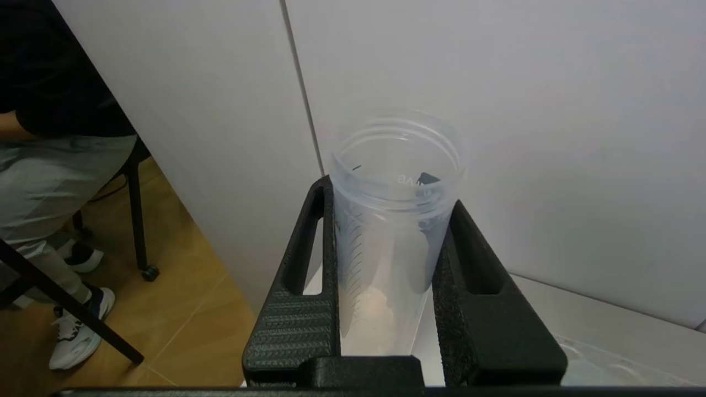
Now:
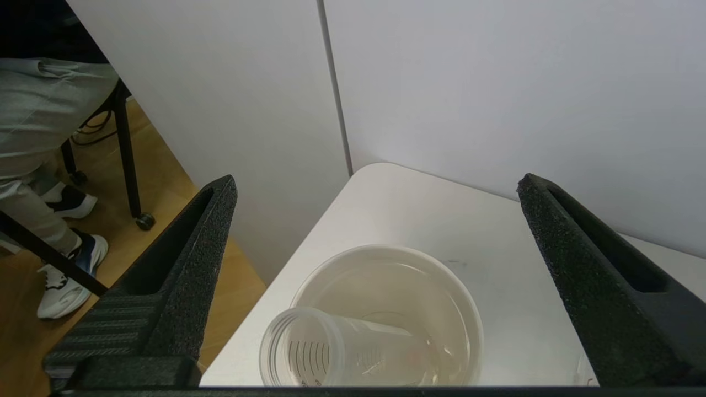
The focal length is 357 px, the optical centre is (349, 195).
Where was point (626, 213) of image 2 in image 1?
[508, 260]
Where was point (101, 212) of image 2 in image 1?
[107, 265]
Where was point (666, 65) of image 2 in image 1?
[498, 184]
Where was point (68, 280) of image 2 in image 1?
[79, 331]
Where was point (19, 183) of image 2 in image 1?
[44, 243]
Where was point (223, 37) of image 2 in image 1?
[246, 147]
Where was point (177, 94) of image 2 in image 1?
[204, 176]
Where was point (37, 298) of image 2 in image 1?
[49, 350]
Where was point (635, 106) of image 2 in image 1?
[491, 202]
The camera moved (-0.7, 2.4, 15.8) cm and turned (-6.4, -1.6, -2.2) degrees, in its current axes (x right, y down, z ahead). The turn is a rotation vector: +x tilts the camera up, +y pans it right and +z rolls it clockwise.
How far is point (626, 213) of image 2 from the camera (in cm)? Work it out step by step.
Match in image 1: (508, 260)
Lens distortion: small
With the camera's turn undone = (508, 260) rotated by (6.4, 1.6, 2.2) degrees = (516, 226)
Disparity in x = 516 - 626 = -110 px
Pixels from centre = 516 - 349 = 167 px
Depth = (focal length * move right - pixels from centre * move ahead) / disparity = (357 * (-0.7) - 167 * 15.8) / (-110) = (-249.9 - 2638.6) / (-110) = -2888.5 / (-110) = 26.3 cm
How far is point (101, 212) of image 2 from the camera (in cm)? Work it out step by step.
Match in image 1: (107, 265)
Lens distortion: small
With the camera's turn undone = (107, 265) rotated by (6.4, 1.6, 2.2) degrees = (123, 215)
Disparity in x = 123 - 101 = 22 px
Pixels from centre = 123 - 349 = -226 px
Depth = (focal length * move right - pixels from centre * move ahead) / disparity = (357 * (-0.7) - (-226) * 15.8) / 22 = (-249.9 - (-3570.8)) / 22 = 3320.9 / 22 = 151.0 cm
